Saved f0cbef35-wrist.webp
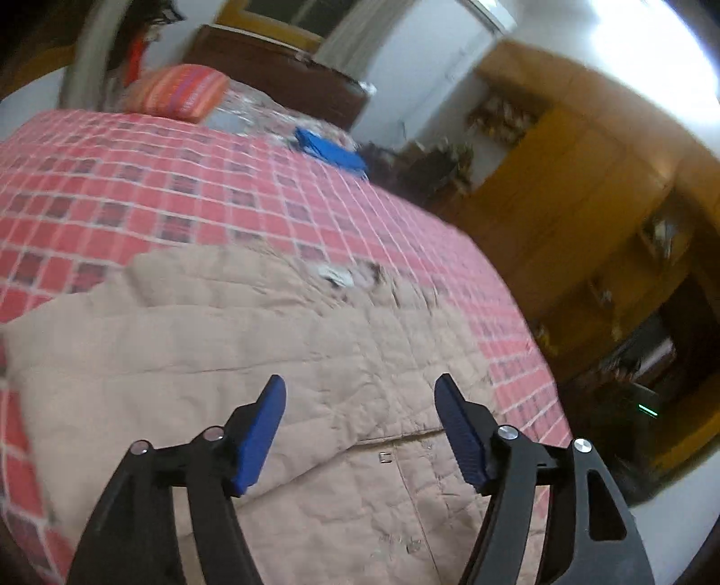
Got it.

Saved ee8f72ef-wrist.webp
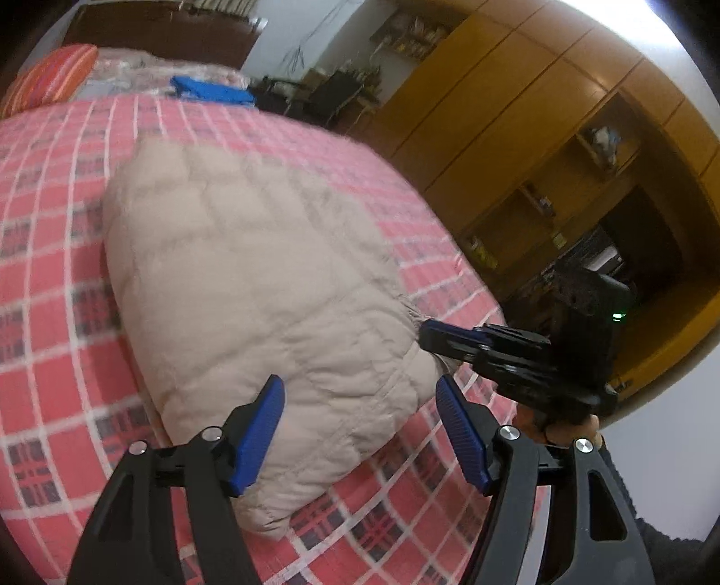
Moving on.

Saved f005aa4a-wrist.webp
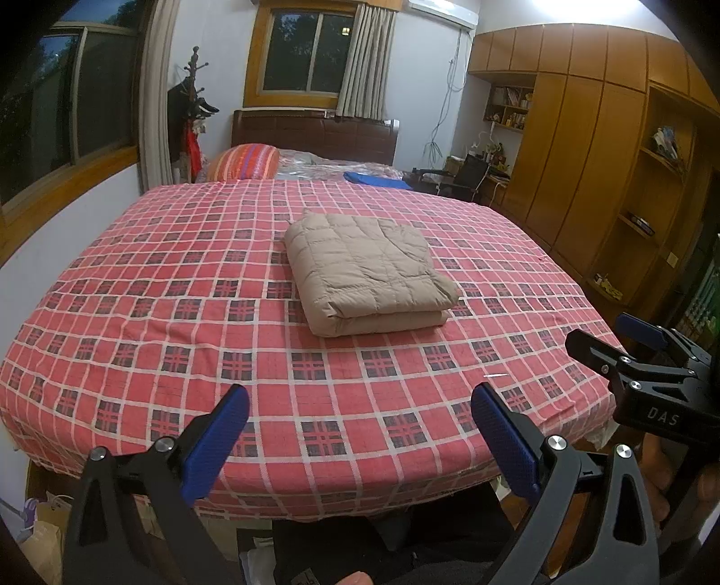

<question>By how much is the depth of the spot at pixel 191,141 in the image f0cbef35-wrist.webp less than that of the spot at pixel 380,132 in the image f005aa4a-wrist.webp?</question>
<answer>2126 millimeters</answer>
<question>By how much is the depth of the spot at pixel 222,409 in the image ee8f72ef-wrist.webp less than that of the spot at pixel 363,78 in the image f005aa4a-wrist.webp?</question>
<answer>1991 millimeters</answer>
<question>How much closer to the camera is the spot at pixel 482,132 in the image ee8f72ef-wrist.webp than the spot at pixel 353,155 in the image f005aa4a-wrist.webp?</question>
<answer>1433 millimeters</answer>
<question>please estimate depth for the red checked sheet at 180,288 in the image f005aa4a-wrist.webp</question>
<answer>About 416 millimeters</answer>
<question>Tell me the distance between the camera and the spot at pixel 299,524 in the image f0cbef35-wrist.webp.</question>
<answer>About 154 millimeters</answer>
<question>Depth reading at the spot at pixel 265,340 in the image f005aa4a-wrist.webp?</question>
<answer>About 366 millimeters</answer>
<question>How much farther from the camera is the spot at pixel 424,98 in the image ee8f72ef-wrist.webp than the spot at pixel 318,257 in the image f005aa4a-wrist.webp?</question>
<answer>971 millimeters</answer>
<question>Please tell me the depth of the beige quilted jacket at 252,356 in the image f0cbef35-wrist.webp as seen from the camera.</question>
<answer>About 227 millimeters</answer>
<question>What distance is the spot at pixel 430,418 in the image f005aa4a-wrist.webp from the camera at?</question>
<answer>About 312 millimeters</answer>
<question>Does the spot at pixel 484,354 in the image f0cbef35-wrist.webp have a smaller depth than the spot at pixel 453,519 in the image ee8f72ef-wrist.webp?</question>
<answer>No</answer>
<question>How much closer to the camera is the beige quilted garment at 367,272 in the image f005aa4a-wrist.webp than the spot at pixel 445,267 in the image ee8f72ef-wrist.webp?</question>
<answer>125 millimeters</answer>
